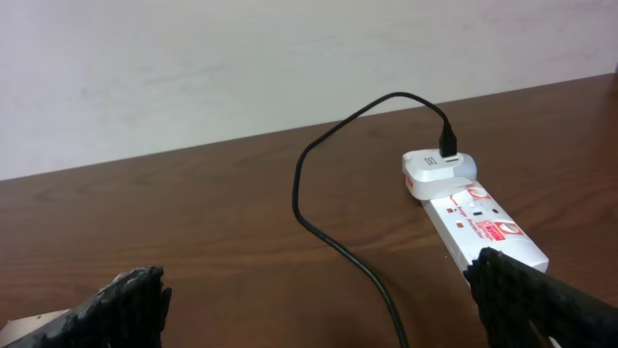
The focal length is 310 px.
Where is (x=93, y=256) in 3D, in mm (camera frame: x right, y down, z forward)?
(-270, 106, 394)

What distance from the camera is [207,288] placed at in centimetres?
31.7

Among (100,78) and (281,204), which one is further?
(100,78)

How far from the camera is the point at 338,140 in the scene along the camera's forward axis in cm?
54.6

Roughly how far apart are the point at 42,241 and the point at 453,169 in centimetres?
55.4

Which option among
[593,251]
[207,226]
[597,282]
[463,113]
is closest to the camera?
[597,282]

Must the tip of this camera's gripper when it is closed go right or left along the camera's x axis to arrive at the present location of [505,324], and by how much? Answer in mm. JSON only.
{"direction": "right", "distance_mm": 52}

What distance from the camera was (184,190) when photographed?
493 mm

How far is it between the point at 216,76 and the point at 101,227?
12.21 inches

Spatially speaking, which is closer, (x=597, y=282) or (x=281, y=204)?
(x=597, y=282)

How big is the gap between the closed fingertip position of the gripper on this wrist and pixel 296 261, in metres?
0.24

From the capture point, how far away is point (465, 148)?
0.45m

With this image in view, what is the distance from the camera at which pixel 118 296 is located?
2.90 inches

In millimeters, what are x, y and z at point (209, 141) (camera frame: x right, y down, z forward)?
(-196, -63, 633)

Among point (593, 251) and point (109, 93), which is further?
point (109, 93)

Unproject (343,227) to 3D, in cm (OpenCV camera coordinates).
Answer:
(4.3, 6.3, 35.8)

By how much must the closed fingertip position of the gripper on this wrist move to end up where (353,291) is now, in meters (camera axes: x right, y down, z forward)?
(0.044, 0.073, 0.189)

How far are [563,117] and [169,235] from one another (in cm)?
59.8

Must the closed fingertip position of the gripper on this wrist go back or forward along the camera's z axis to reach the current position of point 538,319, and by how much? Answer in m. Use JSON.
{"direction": "back", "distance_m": 0.028}

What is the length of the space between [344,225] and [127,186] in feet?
1.32

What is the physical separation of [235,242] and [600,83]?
2.221ft

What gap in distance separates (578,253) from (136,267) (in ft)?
1.47

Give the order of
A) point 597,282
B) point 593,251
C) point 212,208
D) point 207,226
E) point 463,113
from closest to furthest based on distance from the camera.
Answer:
point 597,282 → point 593,251 → point 207,226 → point 212,208 → point 463,113

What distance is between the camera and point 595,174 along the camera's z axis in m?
0.36

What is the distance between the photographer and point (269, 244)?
35.7cm

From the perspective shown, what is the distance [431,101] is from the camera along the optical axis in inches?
23.42

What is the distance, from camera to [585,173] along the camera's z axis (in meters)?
0.36
